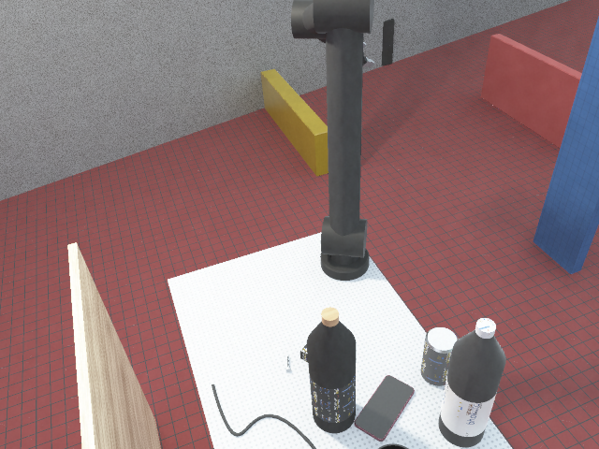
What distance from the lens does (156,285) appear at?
89.01 inches

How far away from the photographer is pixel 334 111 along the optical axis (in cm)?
112.6

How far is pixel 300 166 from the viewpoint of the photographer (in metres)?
2.907

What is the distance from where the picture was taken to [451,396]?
0.945 metres

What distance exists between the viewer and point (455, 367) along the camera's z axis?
89.9cm

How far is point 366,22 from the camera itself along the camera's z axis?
0.996 metres

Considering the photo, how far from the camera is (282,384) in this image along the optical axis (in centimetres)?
114.7

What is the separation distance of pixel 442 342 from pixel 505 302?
1.139 metres

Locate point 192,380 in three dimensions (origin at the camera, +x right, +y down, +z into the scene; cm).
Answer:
(-38.3, 55.6, 188.3)

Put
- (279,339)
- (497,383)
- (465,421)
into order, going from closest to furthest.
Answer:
(497,383) < (465,421) < (279,339)

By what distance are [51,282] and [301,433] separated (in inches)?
66.32

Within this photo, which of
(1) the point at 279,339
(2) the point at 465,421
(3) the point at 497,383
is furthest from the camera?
(1) the point at 279,339

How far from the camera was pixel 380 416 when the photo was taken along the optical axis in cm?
106.6

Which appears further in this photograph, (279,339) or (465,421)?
(279,339)

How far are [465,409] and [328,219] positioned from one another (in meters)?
0.575

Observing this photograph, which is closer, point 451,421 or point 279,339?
point 451,421

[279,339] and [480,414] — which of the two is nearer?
[480,414]

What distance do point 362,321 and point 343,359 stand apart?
0.369 m

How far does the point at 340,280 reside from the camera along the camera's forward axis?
4.501 feet

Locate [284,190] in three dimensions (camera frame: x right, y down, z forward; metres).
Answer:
(-0.081, -0.178, 2.741)

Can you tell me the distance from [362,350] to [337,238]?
0.923 ft

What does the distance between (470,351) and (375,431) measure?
0.295 metres

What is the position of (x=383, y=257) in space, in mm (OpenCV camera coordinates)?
(366, 145, 2305)
